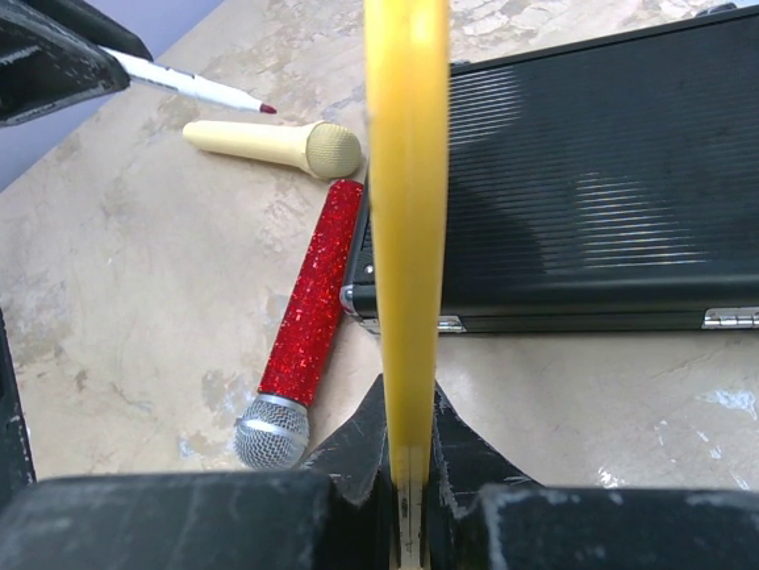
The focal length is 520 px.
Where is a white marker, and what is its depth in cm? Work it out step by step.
Position in the image: (144, 71)
Endpoints: (120, 64), (275, 111)
Apparent size = sqrt((275 - 120)**2 + (111 - 64)**2) = 162 px
Real size ~ 7.0 cm
Depth = focal length * real size / apparent size = 520 * 7.0 / 162 = 22.5 cm
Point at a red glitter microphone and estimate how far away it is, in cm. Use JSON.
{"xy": [271, 431], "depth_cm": 33.5}
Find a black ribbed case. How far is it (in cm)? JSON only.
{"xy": [637, 174], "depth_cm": 29.7}
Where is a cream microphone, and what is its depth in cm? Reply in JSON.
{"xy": [321, 148], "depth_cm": 43.6}
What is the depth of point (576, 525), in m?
0.032
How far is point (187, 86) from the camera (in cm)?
21.7
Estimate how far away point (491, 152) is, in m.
0.343
